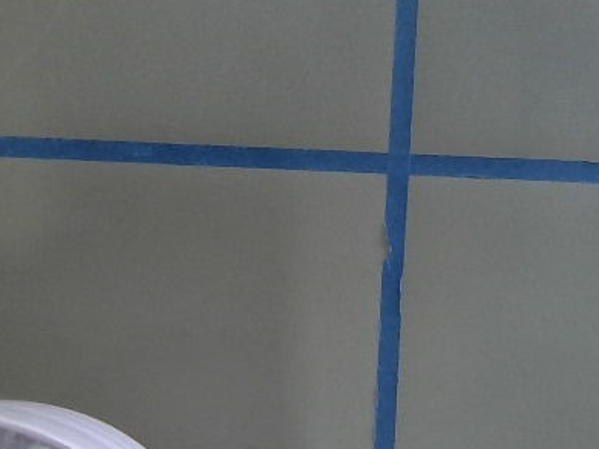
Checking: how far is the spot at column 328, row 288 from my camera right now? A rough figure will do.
336 mm.

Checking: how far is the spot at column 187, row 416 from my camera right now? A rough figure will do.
347 mm.

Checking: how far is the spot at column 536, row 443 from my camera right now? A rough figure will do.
328 mm.

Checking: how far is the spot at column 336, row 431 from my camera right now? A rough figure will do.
339 mm.

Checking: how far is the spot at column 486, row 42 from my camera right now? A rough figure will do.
322 mm.

